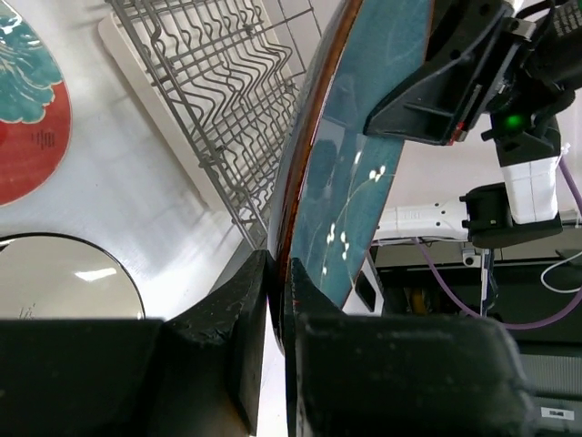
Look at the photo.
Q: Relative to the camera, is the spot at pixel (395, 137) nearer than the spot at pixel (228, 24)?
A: yes
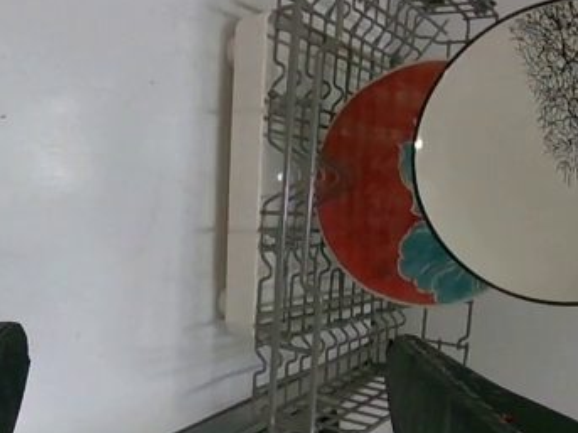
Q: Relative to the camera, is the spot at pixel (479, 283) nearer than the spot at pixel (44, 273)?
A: no
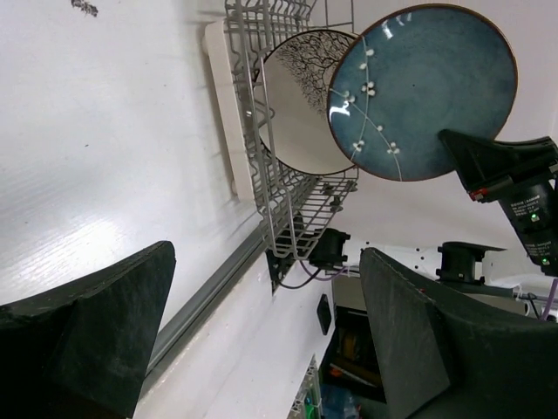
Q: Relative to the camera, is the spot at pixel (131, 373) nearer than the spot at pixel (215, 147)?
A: yes
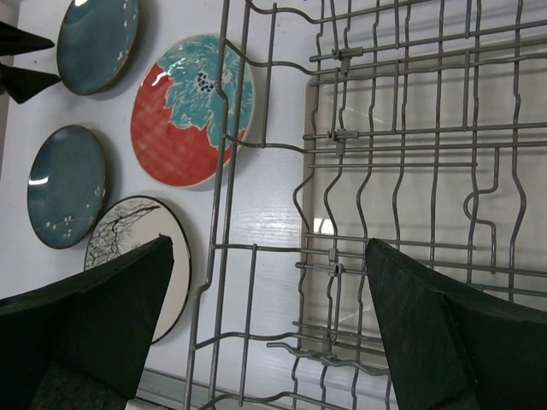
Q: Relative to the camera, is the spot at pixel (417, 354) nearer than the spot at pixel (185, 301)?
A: yes
